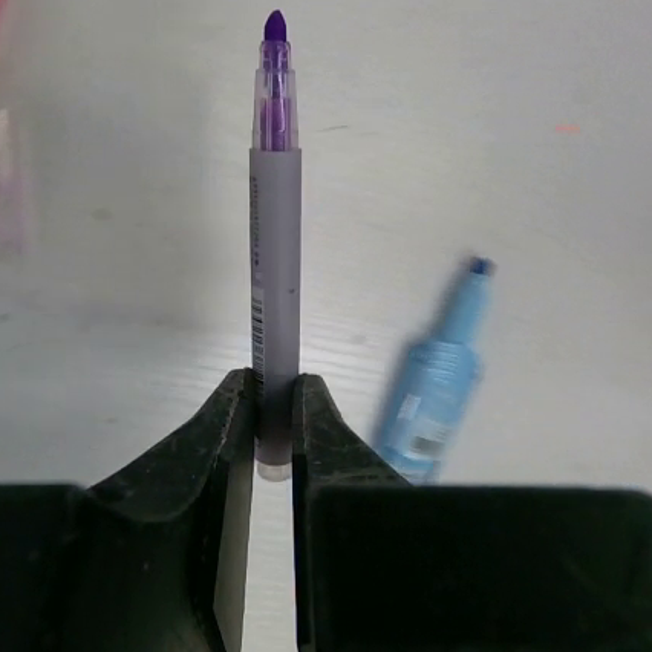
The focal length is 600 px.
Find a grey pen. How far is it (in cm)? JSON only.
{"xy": [274, 222], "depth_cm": 12.6}
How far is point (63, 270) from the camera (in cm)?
18.2
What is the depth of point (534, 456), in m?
0.249
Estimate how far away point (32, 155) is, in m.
0.172
